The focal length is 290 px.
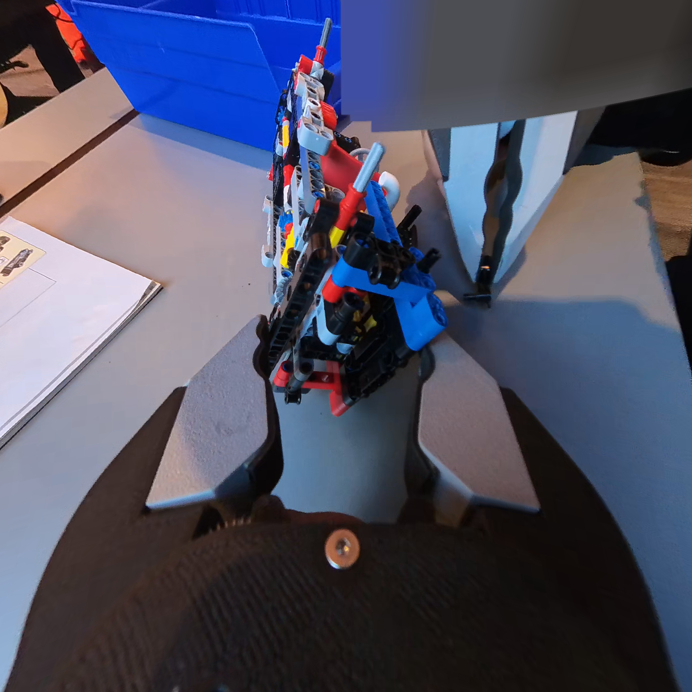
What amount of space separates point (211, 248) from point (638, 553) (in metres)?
0.33

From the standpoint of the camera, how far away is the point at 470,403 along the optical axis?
0.08m

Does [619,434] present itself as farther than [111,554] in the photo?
Yes

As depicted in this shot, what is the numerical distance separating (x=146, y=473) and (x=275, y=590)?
0.135ft

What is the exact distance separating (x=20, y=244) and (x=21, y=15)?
6.105 ft

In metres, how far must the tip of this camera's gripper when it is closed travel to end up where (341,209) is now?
0.06

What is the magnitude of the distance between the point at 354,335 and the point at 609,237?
0.791ft

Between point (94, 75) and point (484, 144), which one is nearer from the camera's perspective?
point (484, 144)

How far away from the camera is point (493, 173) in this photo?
0.22m

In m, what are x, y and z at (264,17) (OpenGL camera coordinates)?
(-0.109, 0.442, -0.391)

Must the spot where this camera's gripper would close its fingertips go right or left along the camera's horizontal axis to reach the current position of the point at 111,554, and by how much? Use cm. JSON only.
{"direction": "left", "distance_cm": 4.2}

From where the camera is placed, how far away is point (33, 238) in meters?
0.26

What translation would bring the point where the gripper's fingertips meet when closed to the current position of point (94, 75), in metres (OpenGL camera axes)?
(-0.402, 0.417, -0.312)

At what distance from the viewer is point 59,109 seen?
0.41 m

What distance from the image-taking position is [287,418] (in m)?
0.17

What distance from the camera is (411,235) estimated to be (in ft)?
0.71

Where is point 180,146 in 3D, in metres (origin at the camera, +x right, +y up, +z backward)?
(-0.194, 0.233, -0.339)

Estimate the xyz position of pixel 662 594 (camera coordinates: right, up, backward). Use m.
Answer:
(0.136, -0.106, -0.124)

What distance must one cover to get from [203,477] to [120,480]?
18mm

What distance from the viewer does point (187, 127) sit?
0.36m

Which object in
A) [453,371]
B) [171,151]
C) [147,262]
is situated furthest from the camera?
[171,151]

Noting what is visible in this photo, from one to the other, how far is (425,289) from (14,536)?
0.24 m

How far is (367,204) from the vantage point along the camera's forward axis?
144 millimetres

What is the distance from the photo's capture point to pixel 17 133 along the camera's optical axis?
1.248 ft

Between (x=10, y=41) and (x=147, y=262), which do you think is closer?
(x=147, y=262)

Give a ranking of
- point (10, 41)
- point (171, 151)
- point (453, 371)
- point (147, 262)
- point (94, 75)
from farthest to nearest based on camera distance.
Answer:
point (10, 41) > point (94, 75) > point (171, 151) > point (147, 262) > point (453, 371)

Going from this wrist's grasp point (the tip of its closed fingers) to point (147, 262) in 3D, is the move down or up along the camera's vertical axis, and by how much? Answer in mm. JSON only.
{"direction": "up", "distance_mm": 55}
